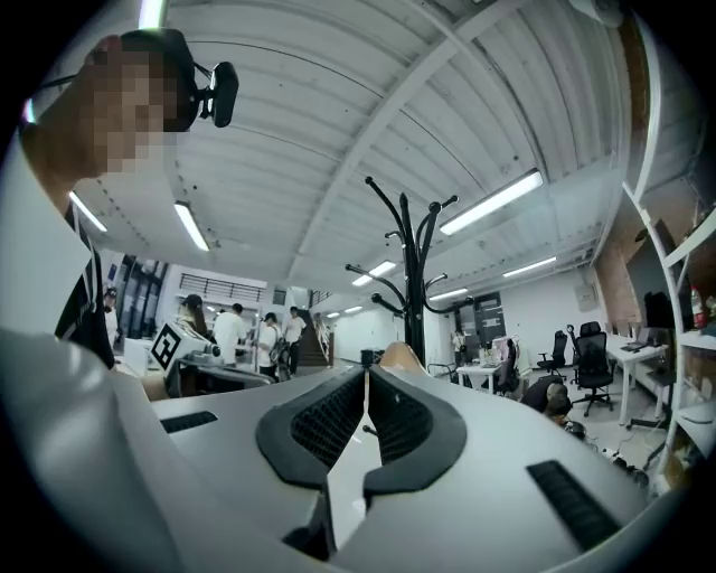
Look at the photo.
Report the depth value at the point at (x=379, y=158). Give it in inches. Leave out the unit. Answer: 55.4
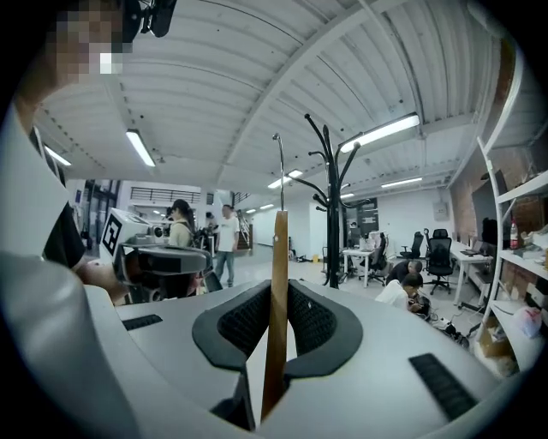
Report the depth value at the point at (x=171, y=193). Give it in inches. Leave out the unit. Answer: 153.6
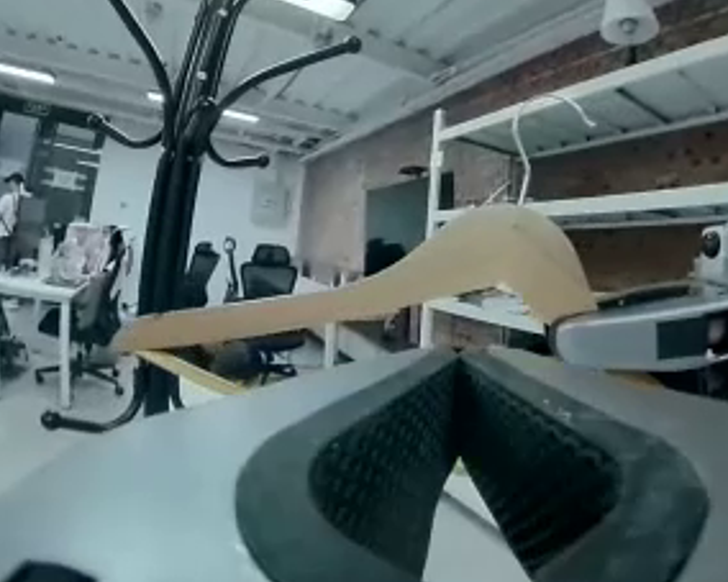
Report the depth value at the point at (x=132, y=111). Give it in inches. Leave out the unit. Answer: 187.5
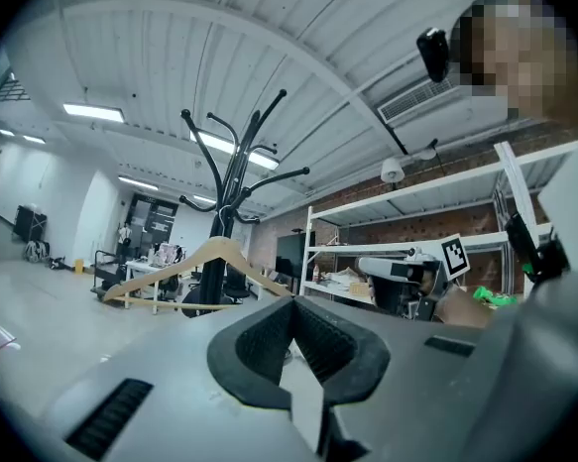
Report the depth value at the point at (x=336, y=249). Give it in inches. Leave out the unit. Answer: 58.3
